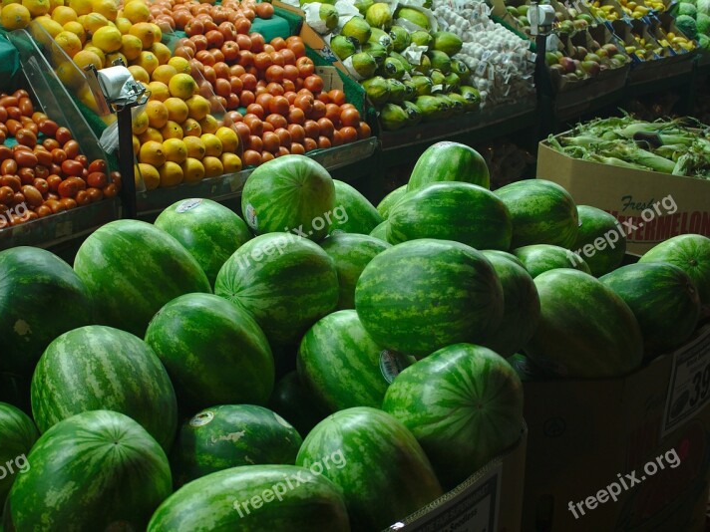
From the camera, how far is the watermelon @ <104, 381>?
Somewhere near 2.05 metres.
